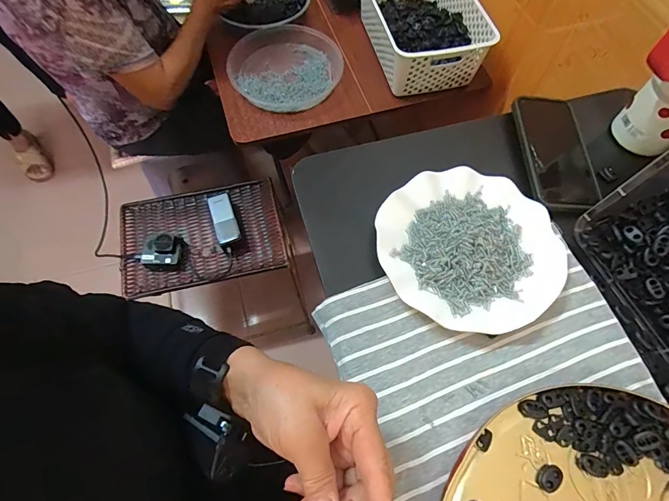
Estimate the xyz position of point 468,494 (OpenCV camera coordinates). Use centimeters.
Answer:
(11.1, 20.1, 30.9)

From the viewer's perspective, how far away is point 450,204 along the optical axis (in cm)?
41.9

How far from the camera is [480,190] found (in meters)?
0.422

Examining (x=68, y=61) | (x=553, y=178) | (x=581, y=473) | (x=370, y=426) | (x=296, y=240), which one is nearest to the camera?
(x=370, y=426)

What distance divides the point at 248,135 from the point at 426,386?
603 millimetres

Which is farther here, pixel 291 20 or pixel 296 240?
pixel 296 240

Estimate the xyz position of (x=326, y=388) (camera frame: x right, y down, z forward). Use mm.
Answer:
(-5, 92, 251)

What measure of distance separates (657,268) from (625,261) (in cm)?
2.5

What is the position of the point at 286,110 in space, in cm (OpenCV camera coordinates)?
(-9.9, -28.8, 76.9)

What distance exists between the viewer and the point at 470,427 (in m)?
0.331

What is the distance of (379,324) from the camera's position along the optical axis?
0.370 metres

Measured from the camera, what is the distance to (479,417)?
336mm

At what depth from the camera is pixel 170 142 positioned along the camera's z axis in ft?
3.146

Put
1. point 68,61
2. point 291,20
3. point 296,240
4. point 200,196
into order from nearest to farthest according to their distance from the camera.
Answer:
point 68,61
point 291,20
point 200,196
point 296,240

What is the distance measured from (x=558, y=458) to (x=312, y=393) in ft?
0.767

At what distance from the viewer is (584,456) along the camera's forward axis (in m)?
0.320

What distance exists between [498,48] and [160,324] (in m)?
0.822

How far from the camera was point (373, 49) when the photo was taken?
2.723 ft

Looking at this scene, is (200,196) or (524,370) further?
(200,196)

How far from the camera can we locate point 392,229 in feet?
1.297

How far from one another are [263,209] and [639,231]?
72.4 cm

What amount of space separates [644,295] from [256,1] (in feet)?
3.257

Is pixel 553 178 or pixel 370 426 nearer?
pixel 370 426
